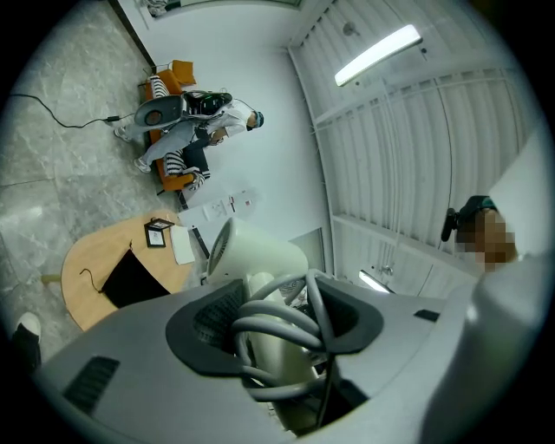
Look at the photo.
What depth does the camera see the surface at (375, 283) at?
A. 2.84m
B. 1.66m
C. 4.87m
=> B
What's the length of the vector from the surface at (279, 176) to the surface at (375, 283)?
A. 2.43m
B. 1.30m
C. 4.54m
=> A
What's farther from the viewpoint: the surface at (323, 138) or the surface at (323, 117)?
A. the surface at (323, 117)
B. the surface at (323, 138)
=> B
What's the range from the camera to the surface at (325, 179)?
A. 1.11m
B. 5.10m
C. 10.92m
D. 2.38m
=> D
